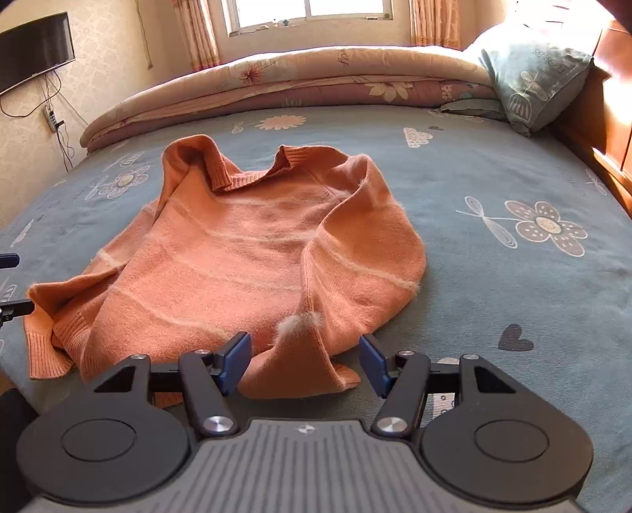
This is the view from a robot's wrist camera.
**Question:** Estimate how far from the lens the rolled pink quilt at 316,75 is. Give it in inches.
**Answer:** 32.7

**Question:** Can you tell how far the grey-blue flower-printed bed sheet at 494,178 is from the camera, in inches?
**Answer:** 17.9

**Question:** I'm trying to figure out if the surface at 237,109 or the surface at 183,69 is closer to the camera. Which?
**Answer:** surface at 237,109

